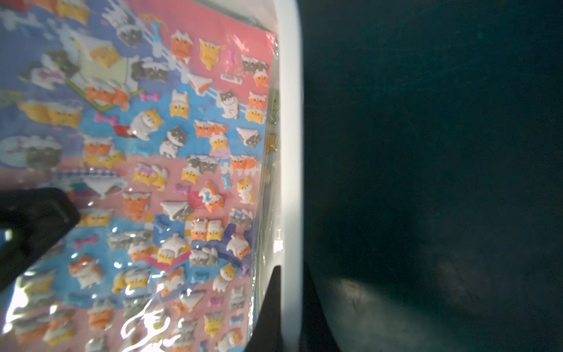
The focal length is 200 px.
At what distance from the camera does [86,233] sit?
0.09m

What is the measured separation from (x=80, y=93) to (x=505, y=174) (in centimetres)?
18.9

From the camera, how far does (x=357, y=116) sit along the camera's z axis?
0.361 ft

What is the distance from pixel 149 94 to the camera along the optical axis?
92 mm

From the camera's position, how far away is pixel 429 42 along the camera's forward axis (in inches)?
3.75

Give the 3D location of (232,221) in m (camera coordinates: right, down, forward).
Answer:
(-0.028, 0.028, 0.116)

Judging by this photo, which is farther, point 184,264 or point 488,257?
point 184,264

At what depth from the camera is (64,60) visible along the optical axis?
8.2 centimetres

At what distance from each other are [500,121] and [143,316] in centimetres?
20.2

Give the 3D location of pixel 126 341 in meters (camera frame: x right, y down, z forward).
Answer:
(-0.087, 0.090, 0.111)

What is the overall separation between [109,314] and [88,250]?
0.04 metres

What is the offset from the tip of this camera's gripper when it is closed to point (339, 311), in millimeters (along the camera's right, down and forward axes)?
(30, 28, 24)

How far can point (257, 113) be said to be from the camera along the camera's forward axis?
107mm

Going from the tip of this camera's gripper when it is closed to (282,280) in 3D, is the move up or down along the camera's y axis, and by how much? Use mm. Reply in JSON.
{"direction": "up", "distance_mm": 19}

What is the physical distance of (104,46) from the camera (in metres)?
0.08

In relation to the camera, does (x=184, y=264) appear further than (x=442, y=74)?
Yes

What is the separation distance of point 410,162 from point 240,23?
0.10m

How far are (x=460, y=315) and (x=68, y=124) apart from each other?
19.8 cm

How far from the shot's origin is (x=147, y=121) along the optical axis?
94mm

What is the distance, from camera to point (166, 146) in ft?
0.32

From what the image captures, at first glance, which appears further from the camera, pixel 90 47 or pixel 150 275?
pixel 150 275

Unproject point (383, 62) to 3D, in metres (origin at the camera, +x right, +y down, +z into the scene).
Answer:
(0.054, -0.053, 0.104)

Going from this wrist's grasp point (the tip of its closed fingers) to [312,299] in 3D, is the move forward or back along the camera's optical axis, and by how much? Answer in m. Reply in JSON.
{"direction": "back", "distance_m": 0.021}

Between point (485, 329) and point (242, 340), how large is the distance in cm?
12.8

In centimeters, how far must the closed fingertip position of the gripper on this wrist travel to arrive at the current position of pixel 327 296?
4.2
